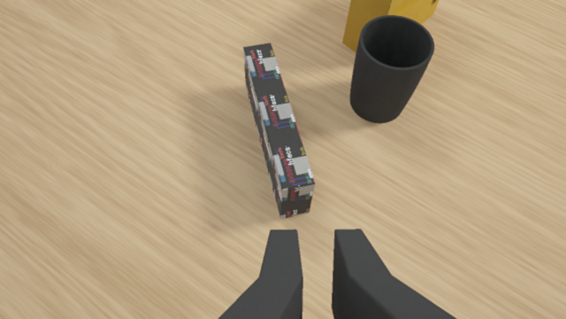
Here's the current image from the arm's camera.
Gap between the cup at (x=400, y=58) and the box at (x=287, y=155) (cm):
6.8 cm
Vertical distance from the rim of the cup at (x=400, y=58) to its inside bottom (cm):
8.0 cm
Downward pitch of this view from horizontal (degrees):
60°
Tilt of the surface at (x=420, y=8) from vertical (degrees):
0°
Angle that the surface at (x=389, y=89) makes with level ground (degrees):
88°
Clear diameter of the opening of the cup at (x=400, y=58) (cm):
5.8 cm
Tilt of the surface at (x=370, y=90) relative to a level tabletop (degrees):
87°
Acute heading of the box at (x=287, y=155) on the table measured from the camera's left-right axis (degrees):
76°
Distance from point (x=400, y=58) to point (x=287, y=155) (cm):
16.4 cm
